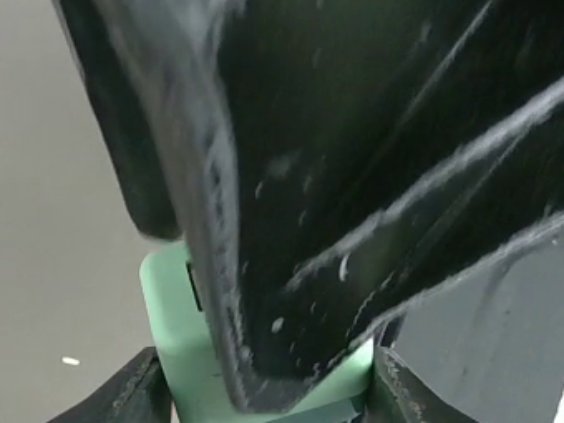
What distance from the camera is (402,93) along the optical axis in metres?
0.07

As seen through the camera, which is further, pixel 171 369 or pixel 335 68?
pixel 171 369

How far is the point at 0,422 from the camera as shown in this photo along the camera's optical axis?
30.0 cm

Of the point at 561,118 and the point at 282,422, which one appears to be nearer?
the point at 561,118

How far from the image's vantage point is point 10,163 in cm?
32.2

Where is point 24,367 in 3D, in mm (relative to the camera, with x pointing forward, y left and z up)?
(307, 127, -76)

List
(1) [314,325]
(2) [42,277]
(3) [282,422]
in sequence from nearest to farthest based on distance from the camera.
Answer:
(1) [314,325], (3) [282,422], (2) [42,277]

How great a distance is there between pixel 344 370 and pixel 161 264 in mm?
40

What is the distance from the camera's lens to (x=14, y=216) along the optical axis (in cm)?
31.8

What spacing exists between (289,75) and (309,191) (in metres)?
0.02

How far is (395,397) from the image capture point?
0.11 metres

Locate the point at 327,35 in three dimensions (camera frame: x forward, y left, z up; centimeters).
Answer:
(6.1, -0.4, 1.6)

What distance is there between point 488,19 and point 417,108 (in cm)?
1.1

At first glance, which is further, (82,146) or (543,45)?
(82,146)

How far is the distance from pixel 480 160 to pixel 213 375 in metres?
0.06

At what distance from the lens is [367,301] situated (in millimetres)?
94

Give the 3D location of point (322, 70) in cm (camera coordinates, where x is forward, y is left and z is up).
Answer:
(6.4, -0.4, 1.3)

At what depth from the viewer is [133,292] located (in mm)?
329

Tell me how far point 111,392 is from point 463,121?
7.6 centimetres

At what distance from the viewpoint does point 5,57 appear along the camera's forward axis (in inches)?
12.99

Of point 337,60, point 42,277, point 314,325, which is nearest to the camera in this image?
point 337,60

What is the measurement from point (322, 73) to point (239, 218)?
17 mm

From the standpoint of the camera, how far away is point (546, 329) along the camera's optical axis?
0.39m
